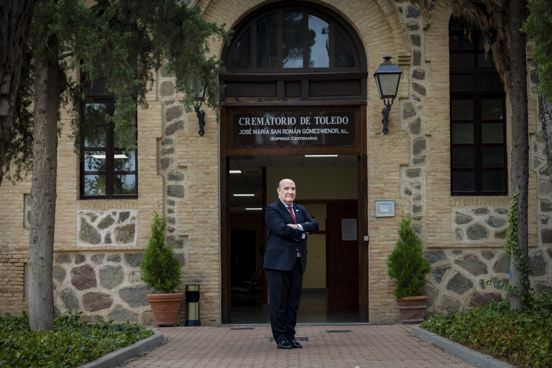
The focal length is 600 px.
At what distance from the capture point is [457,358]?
6496 millimetres

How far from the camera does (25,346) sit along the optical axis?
5.46 m

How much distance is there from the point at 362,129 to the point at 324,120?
0.70m

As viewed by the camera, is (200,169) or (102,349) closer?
(102,349)

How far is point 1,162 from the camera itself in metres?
4.14

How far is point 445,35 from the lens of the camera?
10688 mm

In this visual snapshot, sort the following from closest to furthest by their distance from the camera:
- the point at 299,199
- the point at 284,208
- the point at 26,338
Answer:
1. the point at 26,338
2. the point at 284,208
3. the point at 299,199

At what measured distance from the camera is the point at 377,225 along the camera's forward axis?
1048cm

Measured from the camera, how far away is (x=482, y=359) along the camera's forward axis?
5.88 metres

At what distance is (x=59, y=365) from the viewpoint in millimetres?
5273

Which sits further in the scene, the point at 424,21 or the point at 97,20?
the point at 424,21

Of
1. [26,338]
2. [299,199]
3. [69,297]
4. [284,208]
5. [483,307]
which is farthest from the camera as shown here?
[299,199]

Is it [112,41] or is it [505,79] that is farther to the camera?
[505,79]

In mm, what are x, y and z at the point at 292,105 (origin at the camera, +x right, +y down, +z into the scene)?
(294, -1411, 10789)

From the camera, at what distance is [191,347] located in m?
7.59

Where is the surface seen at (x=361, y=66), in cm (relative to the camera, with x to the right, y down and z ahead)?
(156, -213, 1090)

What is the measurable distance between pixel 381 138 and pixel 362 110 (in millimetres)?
658

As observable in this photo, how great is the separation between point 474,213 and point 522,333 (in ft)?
15.0

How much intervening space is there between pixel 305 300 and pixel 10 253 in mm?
8958

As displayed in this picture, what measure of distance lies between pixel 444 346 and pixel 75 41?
5.59 metres

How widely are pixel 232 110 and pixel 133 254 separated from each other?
3.09 meters

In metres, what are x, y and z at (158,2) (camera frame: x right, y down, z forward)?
(-1.46, -2.27, 7.47)

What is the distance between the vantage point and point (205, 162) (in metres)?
10.5
